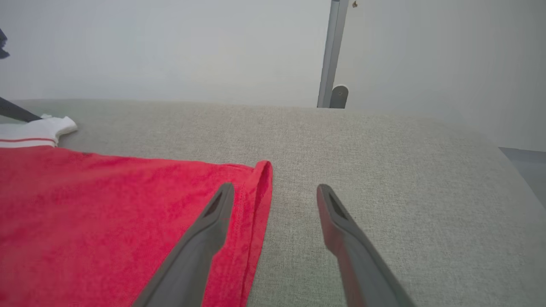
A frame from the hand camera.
Looking through the camera, the pale wall near (170, 42) is about 48.1 centimeters away.
When the metal post near (331, 50) and the red cloth near (106, 213) are compared by camera distance, the farther is the metal post.
Of the two, the spot at (298, 243) and the spot at (37, 160), the one nearest the camera is the spot at (298, 243).
Taking depth into account, the pale wall near (170, 42) and the metal post near (331, 50) are 37.5 centimeters apart.
The camera is separated from the spot at (168, 18) by 44.4 centimeters.
Seen from the camera, the spot at (71, 147) lies at a depth of 26.8 centimeters.
